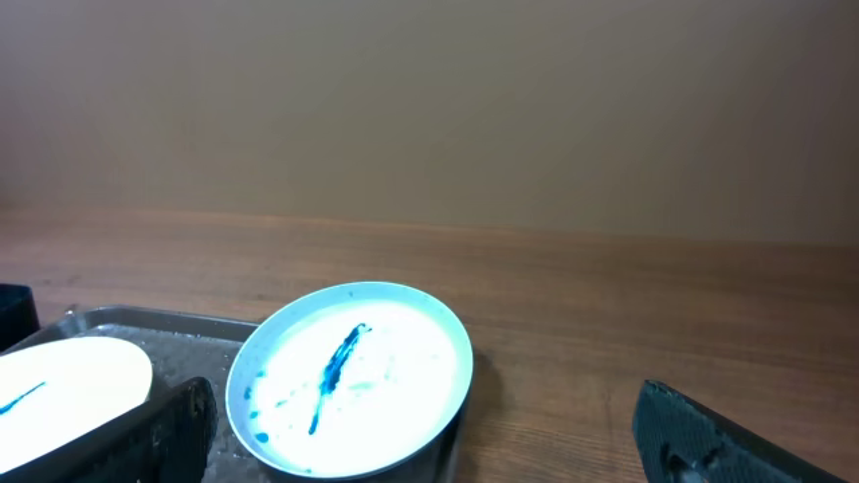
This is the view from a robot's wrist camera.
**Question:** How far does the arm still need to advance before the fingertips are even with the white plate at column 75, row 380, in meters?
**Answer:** about 0.204 m

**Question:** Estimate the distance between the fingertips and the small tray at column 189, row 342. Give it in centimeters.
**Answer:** about 38.4 cm

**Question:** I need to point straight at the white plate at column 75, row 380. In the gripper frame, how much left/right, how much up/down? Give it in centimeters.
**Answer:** left by 29.3 cm / down by 18.4 cm

